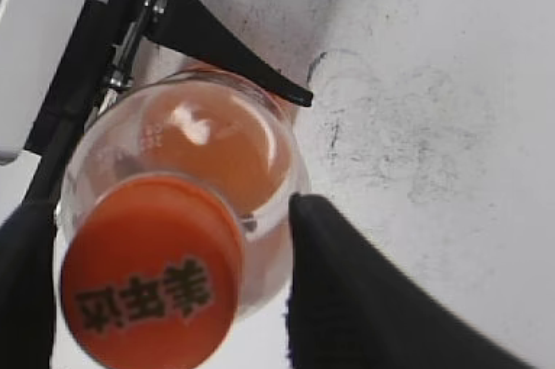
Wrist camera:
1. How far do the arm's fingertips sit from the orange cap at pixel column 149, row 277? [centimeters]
1.1 cm
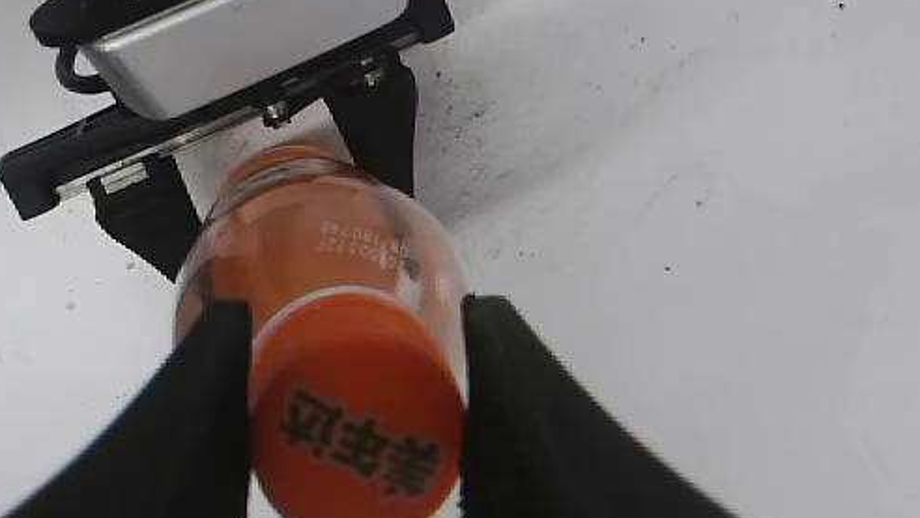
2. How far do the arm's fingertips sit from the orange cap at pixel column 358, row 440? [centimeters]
1.2 cm
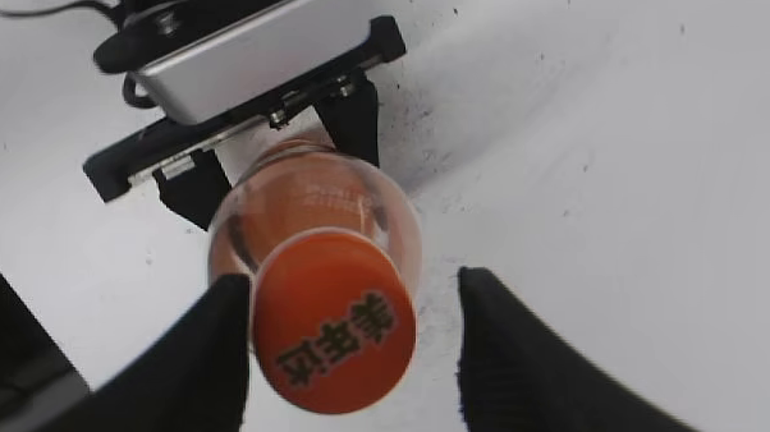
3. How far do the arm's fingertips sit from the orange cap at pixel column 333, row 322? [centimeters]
1.2 cm
